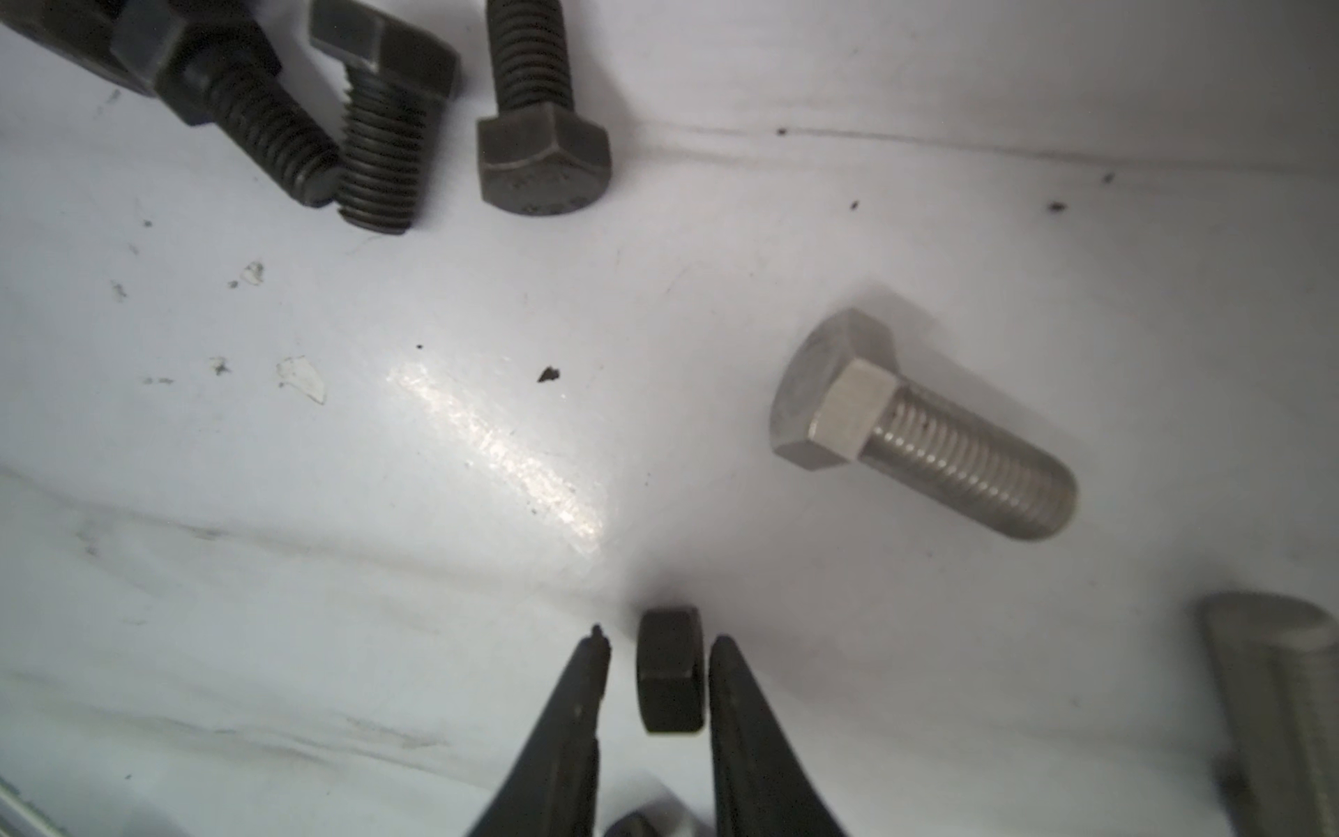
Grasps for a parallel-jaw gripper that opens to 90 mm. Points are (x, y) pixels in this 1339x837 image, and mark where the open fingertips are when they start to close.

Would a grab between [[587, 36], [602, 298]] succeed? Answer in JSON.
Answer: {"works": true}

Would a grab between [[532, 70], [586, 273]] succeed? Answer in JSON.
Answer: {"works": true}

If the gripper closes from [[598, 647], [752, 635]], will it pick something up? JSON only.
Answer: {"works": true}

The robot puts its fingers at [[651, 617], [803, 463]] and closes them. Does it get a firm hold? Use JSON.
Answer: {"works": false, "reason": "finger_hits_object"}

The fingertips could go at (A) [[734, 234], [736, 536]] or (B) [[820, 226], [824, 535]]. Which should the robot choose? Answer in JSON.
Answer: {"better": "B", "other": "slips"}

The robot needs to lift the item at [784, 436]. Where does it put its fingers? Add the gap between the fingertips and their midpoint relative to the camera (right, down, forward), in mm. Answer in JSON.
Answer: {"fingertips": [[859, 525], [974, 333]], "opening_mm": 39, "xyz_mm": [48, 7, 87]}

